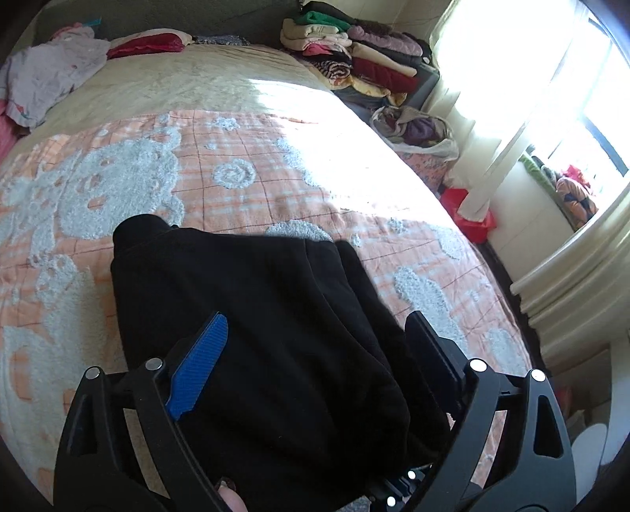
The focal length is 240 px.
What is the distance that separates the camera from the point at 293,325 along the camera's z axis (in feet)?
0.594

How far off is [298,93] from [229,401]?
29.62 inches

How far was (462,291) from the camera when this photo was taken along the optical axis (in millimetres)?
317

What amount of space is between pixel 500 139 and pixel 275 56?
4.358 ft

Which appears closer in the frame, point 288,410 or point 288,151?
point 288,410

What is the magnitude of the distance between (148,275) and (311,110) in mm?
568

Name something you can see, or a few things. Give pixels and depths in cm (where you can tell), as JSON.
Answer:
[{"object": "pale crumpled garment", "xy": [51, 75]}, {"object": "black garment", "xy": [268, 299], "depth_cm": 18.7}]

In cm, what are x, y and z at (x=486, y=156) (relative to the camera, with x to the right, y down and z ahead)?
(101.7, -56.1, 109.5)

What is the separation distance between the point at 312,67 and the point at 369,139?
988 mm

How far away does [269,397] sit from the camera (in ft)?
0.465

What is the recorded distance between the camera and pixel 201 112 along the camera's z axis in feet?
1.308

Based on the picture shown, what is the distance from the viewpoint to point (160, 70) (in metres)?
0.532

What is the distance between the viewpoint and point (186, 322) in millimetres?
145

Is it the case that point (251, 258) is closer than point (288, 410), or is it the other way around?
point (288, 410)

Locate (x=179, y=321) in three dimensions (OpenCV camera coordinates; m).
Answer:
(-0.093, 0.048, 0.144)

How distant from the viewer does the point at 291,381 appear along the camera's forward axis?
0.154 m

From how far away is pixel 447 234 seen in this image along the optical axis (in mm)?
398

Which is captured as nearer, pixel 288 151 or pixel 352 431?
pixel 352 431
